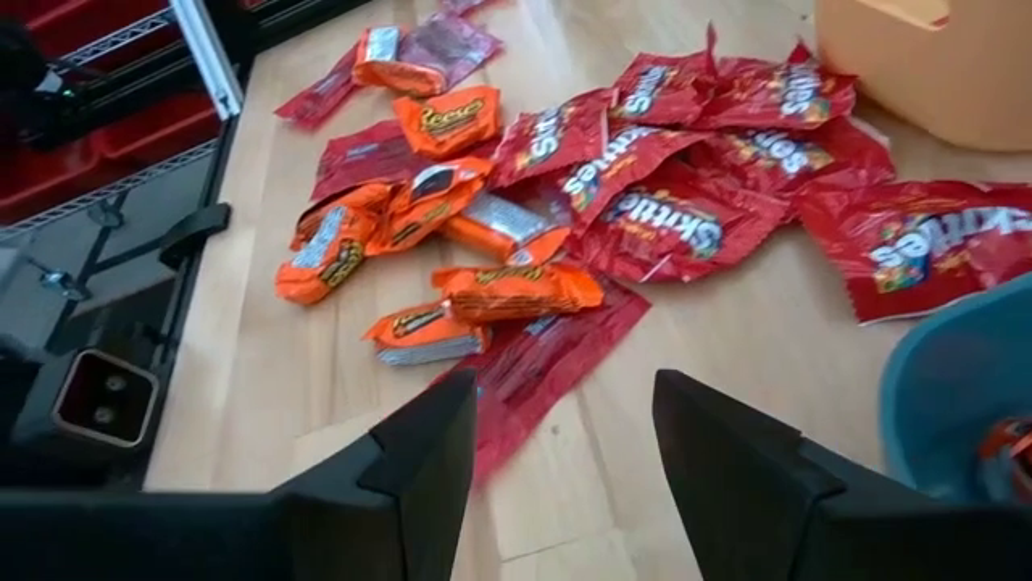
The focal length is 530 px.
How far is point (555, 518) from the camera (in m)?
0.194
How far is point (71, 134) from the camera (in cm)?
59.4
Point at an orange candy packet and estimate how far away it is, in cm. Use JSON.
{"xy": [503, 292], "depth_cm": 22.8}
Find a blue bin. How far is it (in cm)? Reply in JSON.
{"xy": [958, 370], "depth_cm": 13.2}
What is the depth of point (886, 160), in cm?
22.7
